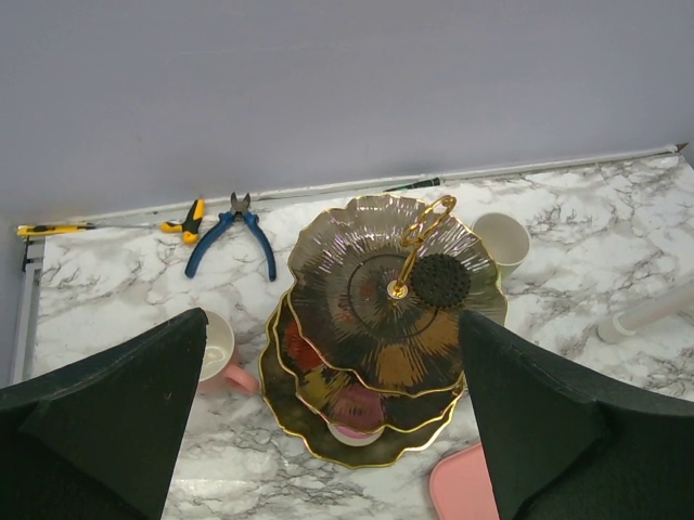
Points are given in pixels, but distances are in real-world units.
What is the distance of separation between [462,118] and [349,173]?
0.620ft

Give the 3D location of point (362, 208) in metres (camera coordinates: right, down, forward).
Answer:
(0.010, -0.048, 0.357)

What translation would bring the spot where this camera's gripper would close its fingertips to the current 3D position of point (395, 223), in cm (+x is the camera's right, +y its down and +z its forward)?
(4.5, -5.4, 21.4)

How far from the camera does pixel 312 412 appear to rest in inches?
19.46

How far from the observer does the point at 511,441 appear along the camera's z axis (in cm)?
10.2

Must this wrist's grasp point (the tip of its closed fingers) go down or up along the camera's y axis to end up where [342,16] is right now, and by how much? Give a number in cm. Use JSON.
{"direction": "up", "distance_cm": 28.5}

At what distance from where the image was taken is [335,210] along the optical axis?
13.89 inches

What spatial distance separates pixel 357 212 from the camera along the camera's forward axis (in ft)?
1.164

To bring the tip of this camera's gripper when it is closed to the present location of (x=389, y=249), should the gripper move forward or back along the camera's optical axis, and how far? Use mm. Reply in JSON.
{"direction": "forward", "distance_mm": 209}

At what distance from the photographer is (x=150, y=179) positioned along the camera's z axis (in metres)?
0.588

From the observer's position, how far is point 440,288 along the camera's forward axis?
34.8 cm

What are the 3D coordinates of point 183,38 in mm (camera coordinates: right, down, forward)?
(-171, -233, 432)

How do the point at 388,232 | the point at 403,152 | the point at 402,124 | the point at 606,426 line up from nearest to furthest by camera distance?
the point at 606,426, the point at 388,232, the point at 402,124, the point at 403,152

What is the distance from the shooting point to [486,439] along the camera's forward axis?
0.121 meters

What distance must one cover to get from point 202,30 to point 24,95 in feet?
0.672

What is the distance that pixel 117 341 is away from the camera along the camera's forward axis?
0.533 m

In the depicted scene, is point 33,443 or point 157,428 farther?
point 157,428

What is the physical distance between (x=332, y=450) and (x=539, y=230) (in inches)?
18.60

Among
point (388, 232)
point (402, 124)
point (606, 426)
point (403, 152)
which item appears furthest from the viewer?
point (403, 152)

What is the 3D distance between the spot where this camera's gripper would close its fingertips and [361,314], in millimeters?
179

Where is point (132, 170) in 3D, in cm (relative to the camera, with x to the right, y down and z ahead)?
(-29.3, -12.7, 56.8)

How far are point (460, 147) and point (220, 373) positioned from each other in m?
0.500

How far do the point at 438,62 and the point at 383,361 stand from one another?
0.403 metres

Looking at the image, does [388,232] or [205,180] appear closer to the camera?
[388,232]

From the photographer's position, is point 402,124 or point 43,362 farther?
point 402,124

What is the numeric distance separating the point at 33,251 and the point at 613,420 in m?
0.719

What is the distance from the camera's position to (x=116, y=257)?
23.06 inches
